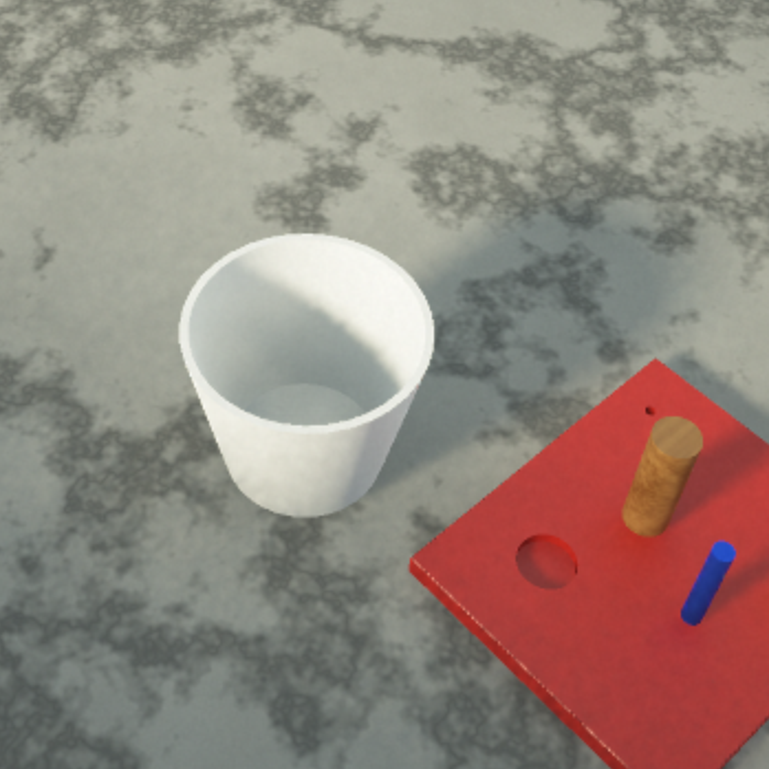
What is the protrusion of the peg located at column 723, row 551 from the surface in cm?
4.5 centimeters
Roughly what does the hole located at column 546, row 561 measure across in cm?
2.2 centimeters
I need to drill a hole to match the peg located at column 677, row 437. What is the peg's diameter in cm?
1.7 centimeters
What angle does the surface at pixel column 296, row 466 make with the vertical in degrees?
10°
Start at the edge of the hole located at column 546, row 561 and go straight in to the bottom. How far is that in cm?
0.5 centimeters
